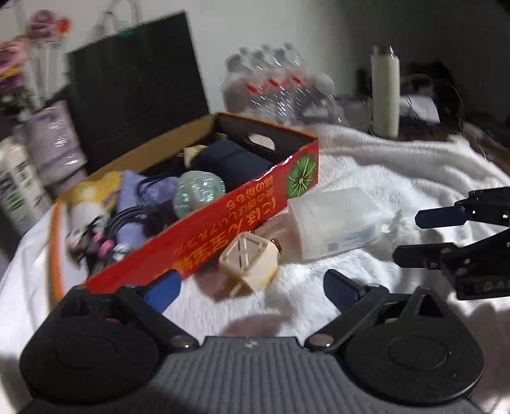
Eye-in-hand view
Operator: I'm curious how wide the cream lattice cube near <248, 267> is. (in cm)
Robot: 5.0 cm.
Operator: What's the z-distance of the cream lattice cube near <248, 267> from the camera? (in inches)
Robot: 7.5 in.
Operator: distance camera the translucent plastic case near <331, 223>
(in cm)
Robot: 20.2 cm.
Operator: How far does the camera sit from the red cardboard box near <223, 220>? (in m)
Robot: 0.217 m.
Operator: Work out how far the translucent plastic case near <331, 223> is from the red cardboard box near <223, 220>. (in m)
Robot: 0.098 m.
